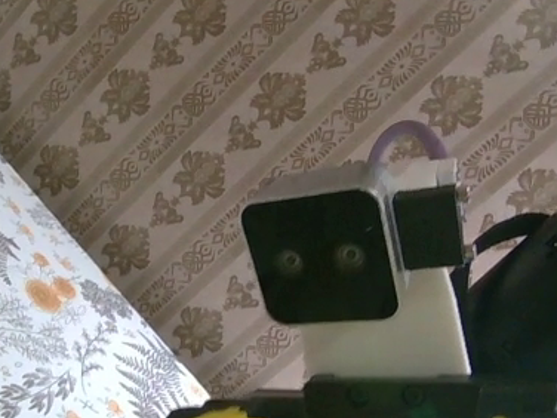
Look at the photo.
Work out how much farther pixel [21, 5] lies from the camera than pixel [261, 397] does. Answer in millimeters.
542 mm
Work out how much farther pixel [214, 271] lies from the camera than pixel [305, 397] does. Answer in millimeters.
547 mm
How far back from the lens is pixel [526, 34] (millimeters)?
656 mm
